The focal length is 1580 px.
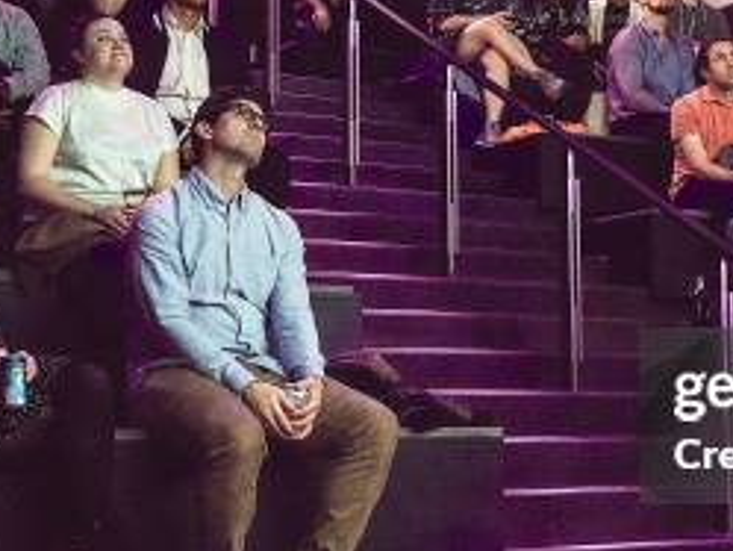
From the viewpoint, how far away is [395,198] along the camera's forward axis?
6.14 metres

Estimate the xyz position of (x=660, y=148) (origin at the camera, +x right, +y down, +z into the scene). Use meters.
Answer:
(1.22, -0.52, 6.47)

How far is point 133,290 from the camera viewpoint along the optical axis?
3845 mm

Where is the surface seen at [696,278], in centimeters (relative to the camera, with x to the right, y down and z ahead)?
(121, 1, 573)

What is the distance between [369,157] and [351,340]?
2086 mm

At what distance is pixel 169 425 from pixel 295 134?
3208 mm

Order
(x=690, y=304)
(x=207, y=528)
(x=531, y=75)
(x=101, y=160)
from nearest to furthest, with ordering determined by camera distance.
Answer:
1. (x=207, y=528)
2. (x=101, y=160)
3. (x=690, y=304)
4. (x=531, y=75)

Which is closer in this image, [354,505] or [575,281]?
[354,505]

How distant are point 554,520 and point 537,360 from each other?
2.94 feet

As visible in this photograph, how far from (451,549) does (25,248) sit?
1372 millimetres

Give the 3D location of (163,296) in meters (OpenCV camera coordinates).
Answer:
(-0.48, 0.05, 3.77)

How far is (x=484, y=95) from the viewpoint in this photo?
22.2 ft

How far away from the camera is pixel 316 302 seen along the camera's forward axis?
184 inches

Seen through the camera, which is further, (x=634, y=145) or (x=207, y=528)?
(x=634, y=145)

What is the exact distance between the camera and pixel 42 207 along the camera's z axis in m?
4.36

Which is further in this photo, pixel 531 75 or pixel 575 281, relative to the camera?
pixel 531 75

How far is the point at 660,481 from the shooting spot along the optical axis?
469 centimetres

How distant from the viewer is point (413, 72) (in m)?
7.43

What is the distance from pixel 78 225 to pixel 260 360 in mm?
714

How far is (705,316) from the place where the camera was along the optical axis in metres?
5.41

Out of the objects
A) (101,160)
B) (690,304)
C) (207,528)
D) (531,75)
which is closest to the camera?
(207,528)

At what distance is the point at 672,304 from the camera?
5791 mm

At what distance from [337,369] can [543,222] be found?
2.34m
